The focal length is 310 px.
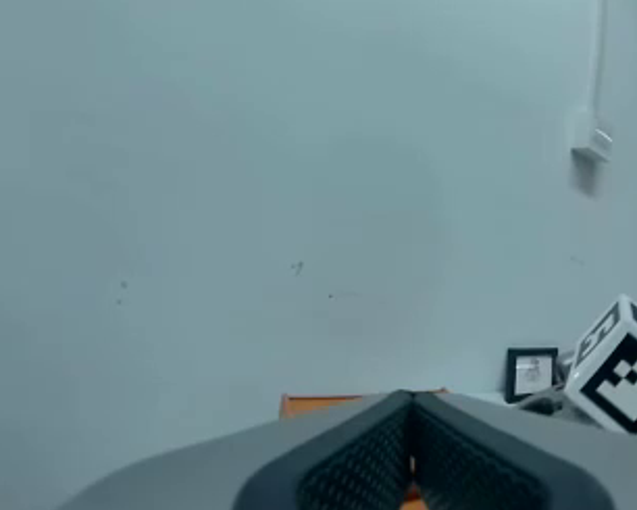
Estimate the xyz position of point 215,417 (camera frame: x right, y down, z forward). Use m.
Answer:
(-0.177, 0.263, 0.495)

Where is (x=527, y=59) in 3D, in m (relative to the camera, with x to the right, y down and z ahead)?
(0.368, -0.370, 0.433)

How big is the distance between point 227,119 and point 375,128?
209 millimetres

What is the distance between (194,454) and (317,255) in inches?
15.62

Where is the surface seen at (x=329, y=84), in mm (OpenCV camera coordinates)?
(8, -243, 418)

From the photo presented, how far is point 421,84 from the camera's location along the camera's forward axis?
42.9 centimetres

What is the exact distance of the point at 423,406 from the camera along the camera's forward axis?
9.2cm

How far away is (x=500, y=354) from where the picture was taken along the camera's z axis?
55.2 cm

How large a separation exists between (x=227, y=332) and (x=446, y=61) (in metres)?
0.543

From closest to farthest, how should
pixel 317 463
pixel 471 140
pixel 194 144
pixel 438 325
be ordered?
pixel 317 463 → pixel 194 144 → pixel 471 140 → pixel 438 325

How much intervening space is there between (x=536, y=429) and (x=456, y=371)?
0.546 m

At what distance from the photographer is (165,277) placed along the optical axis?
17.54 inches

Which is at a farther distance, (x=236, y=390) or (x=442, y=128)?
(x=236, y=390)

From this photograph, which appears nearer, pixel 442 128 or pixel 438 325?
pixel 442 128

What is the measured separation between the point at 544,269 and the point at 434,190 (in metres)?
0.309

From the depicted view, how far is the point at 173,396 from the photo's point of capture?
1.576 feet

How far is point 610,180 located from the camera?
508 millimetres

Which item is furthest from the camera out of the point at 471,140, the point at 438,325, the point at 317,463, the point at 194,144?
the point at 438,325

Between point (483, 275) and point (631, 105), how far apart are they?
61.6 centimetres

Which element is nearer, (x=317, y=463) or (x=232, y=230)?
(x=317, y=463)

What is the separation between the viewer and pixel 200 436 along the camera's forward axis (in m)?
0.496

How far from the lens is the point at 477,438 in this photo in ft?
0.224

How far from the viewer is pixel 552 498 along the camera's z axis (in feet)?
0.136
